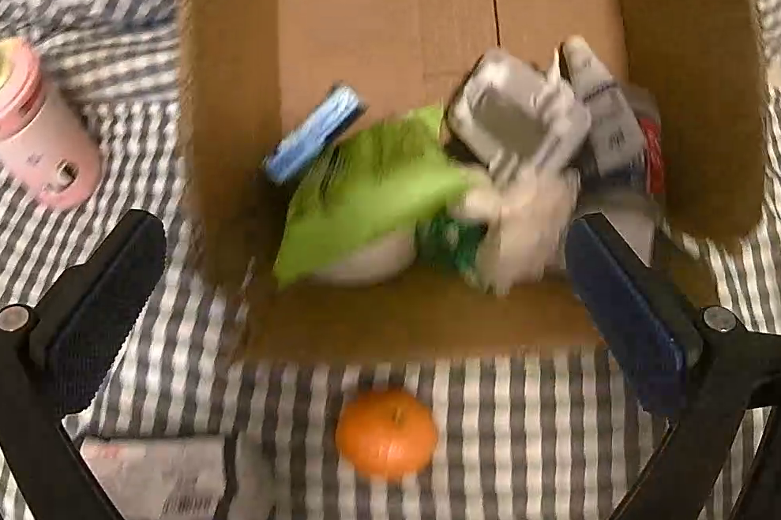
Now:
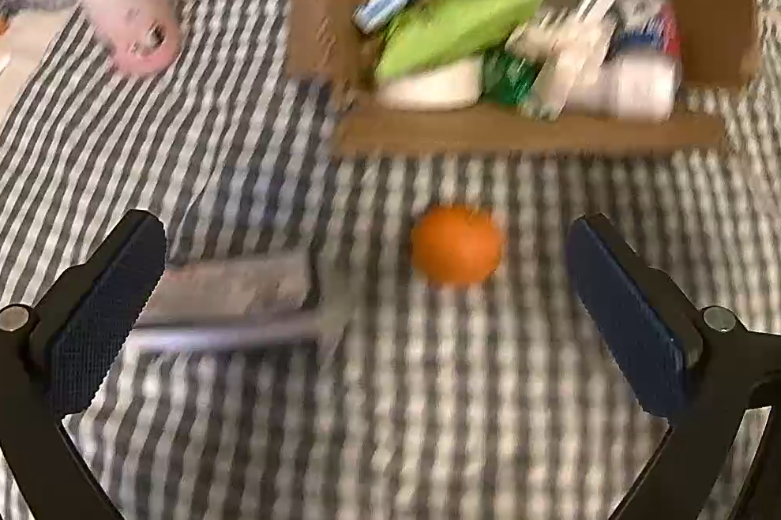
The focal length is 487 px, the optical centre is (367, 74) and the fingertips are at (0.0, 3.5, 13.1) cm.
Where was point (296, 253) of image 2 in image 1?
[216, 440]
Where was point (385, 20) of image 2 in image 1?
[298, 173]
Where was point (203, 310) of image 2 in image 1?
[124, 500]
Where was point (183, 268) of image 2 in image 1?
[109, 443]
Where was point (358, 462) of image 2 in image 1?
out of view
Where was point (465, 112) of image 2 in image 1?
[395, 288]
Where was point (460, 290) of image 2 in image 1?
[393, 478]
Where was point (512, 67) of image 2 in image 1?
[451, 230]
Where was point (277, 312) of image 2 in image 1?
[190, 519]
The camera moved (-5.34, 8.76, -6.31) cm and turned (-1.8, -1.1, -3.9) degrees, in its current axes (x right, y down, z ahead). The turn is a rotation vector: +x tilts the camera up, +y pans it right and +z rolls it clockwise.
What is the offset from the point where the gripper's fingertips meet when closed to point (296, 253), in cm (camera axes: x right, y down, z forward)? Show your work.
In image 1: (216, 440)
Lens distortion: too large to triangulate
Depth by eye: about 27.4 cm
Right of the camera: about -4.2 cm
Down from the camera: about 10.7 cm
From the fingertips = (right, down, depth) - fingertips = (-4.2, 10.7, 27.4) - (0.0, 3.5, 13.1) = (-4.2, 7.2, 14.3) cm
Between the fingers? no
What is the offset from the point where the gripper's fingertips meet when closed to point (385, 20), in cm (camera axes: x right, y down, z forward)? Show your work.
In image 1: (298, 173)
Lens distortion: small
Without the rotation = (298, 173) rotated by (1.8, 1.1, 3.9) degrees = (302, 152)
Disparity in y = 152 - 20 = 132 px
Pixels from centre = 152 - 74 = 78 px
Depth = (focal length * move down - pixels from centre * move ahead) / disparity = (487 * 8.76 - 78 * (-6.31)) / 132 = (4266.12 - (-492.18)) / 132 = 4758.3 / 132 = 36.0 cm
Right of the camera = (x - centre x) * depth / focal length = (385 - 367) * 36.0 / 487 = 1.3 cm
Down from the camera = (y - centre y) * depth / focal length = (20 - 74) * 36.0 / 487 = -4.0 cm
From the fingertips = (right, down, depth) - fingertips = (1.3, -4.0, 36.0) - (0.0, 3.5, 13.1) = (1.3, -7.5, 22.9) cm
Between the fingers? no
